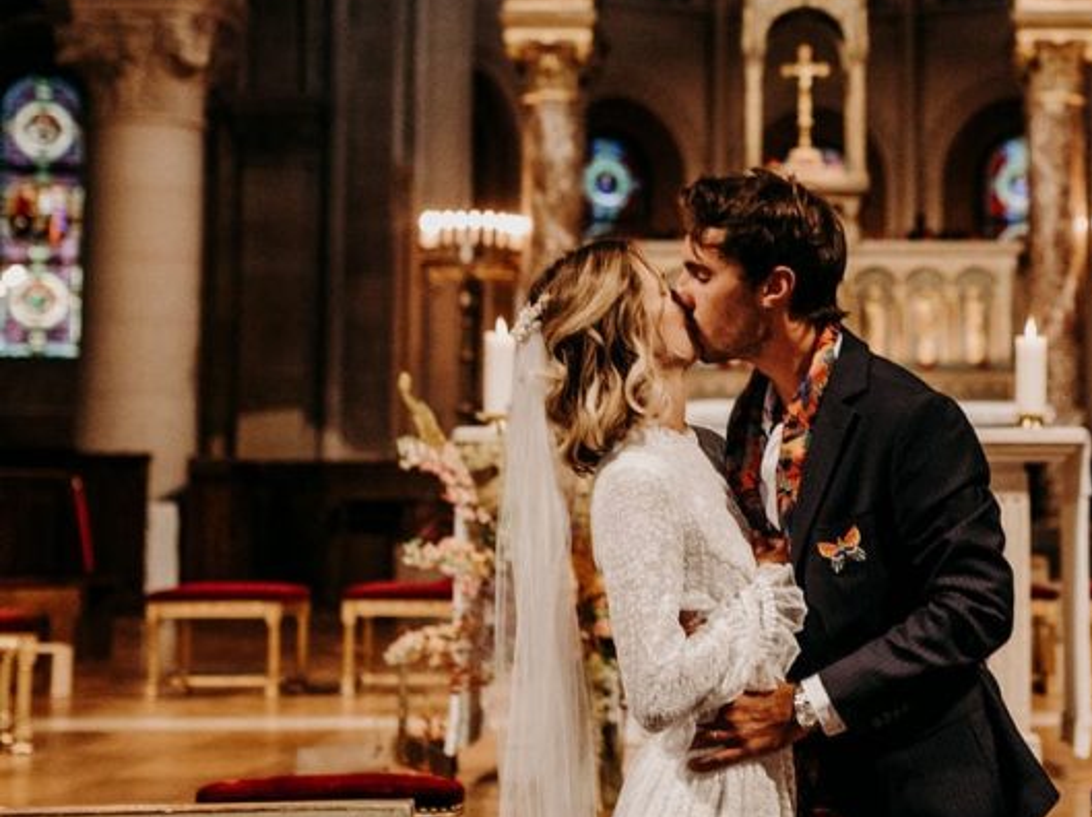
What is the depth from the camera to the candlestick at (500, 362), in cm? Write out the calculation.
Edge pixels: (499, 317), (496, 418)
True size across the view ≈ 30.1 cm
Size in pixels = √((499 − 496)² + (418 − 317)²) = 101 px
Focal length ≈ 2330 px
Distance from the camera = focal length × true size / size in pixels = 2330 × 30.1 / 101 = 694.4 cm
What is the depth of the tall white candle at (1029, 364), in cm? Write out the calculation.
Edge pixels: (1029, 317), (1031, 423)
True size across the view ≈ 34.3 cm
Size in pixels = √((1031 − 1029)² + (423 − 317)²) = 106 px
Distance from the camera = focal length × true size / size in pixels = 2330 × 34.3 / 106 = 754.0 cm
